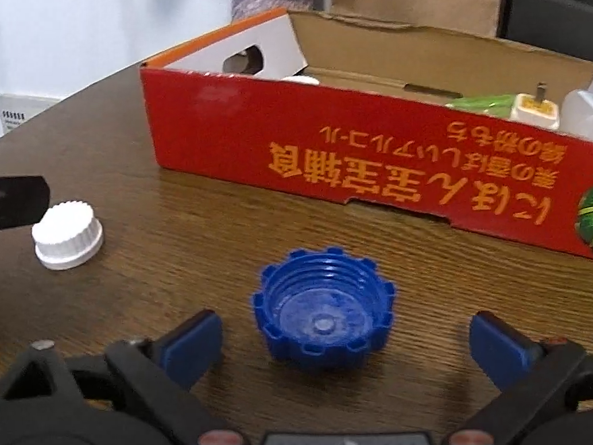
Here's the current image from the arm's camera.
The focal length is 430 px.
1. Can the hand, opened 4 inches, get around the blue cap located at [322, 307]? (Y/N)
Y
